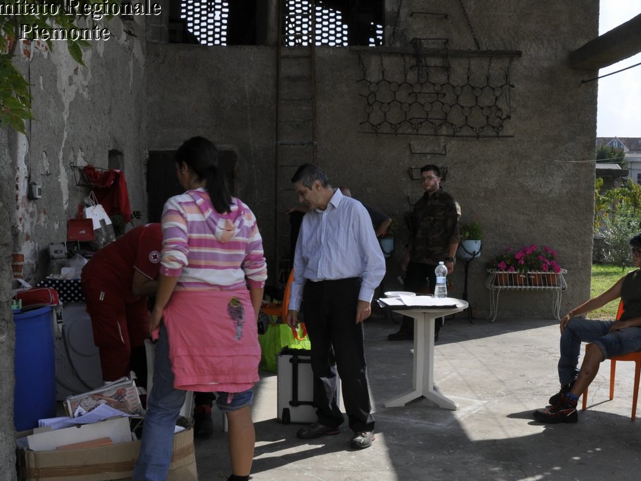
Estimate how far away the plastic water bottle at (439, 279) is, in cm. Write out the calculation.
Edges: (442, 261), (440, 298)
Real size ≈ 30.2 cm
Size in pixels = √((442 - 440)² + (298 - 261)²) = 37 px
Focal length ≈ 850 px
Depth = focal length · real size / size in pixels = 850 · 30.2 / 37 = 693.8 cm
